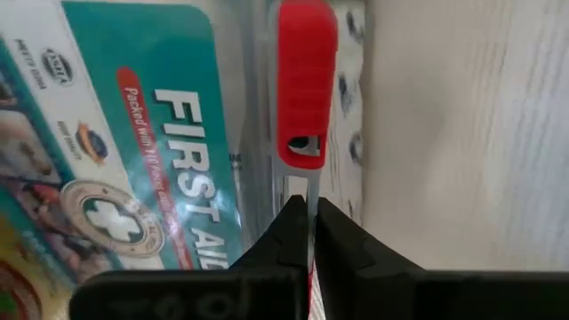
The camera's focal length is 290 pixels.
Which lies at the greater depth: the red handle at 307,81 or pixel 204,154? It would be pixel 204,154.
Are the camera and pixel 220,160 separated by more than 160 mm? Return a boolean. False
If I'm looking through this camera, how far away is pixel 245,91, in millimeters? Roughly 114 mm from the viewpoint.
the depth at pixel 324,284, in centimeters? Approximately 8.3 cm.
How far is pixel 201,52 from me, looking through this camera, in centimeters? 10.8 cm or so.
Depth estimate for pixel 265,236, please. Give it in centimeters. Looks like 7.3 cm.
